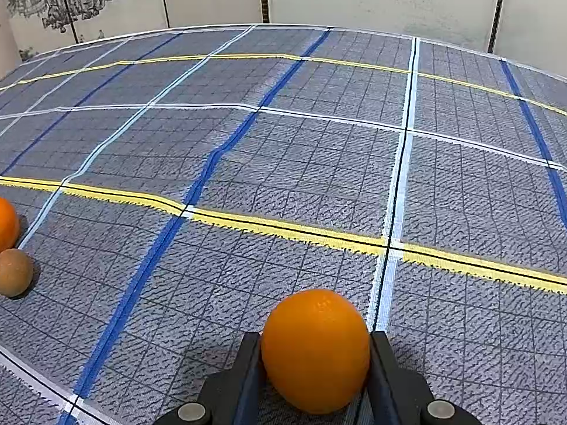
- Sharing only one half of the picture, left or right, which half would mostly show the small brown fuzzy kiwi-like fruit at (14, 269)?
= left
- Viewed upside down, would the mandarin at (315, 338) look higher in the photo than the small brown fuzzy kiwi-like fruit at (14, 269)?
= yes
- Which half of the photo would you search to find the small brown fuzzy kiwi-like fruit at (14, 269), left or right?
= left
